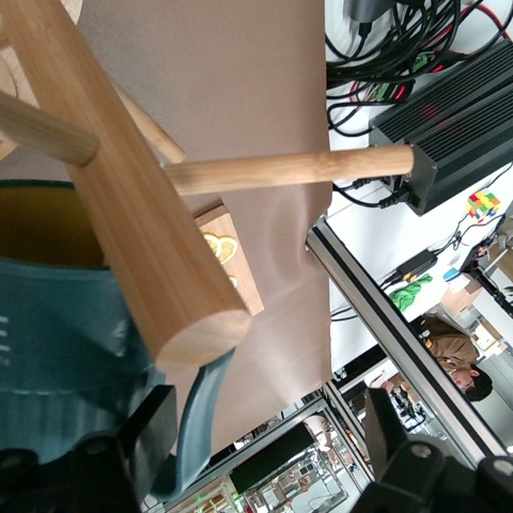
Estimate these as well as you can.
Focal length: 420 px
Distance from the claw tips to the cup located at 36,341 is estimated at 9.0 centimeters.
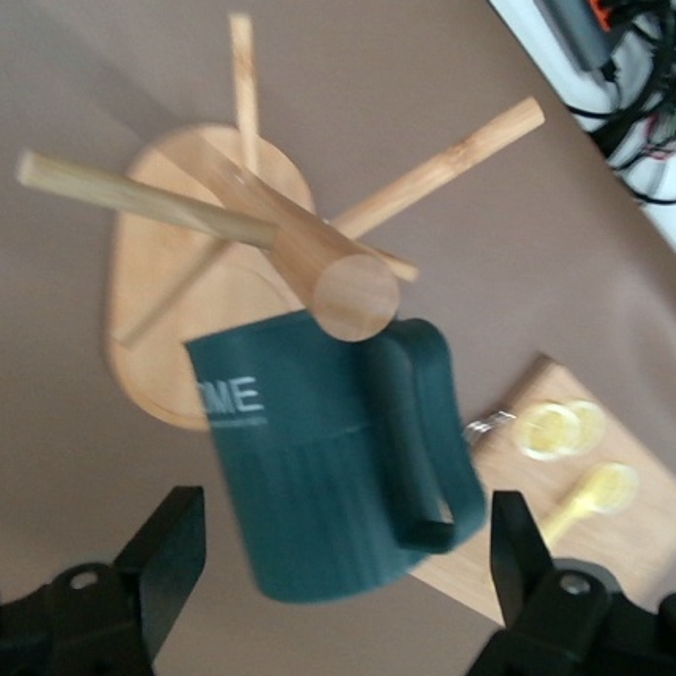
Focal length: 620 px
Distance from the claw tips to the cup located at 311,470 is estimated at 3.6 centimeters.
